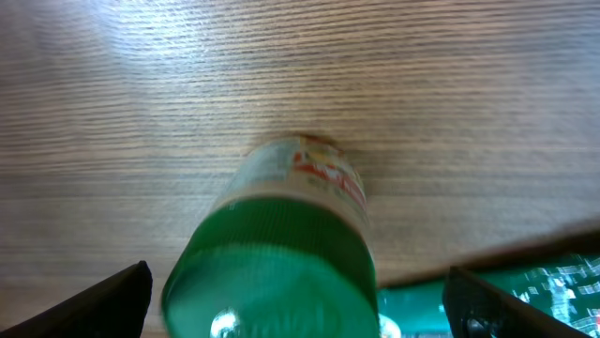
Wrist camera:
Need the farther of the point at x=575, y=145 and the point at x=95, y=182 from the camera. -> The point at x=95, y=182.
Please tell me the depth of the point at x=416, y=145 as seen from the camera. No need to be exact. -> 0.15 m.
Find the distance between the point at x=490, y=258 and the camera. No need to be exact. -> 0.17 m.
The point at x=336, y=75: more than 0.07 m from the lens or not? -> Yes.
For this image, determine the depth of the point at x=582, y=273. No need to be exact. -> 0.15 m.
What depth would a depth sensor at the camera report for the point at x=498, y=219? No need to be exact. -> 0.16 m.
what is distance between the point at x=575, y=145 and the point at x=336, y=75
No need to be exact. -> 0.11 m.
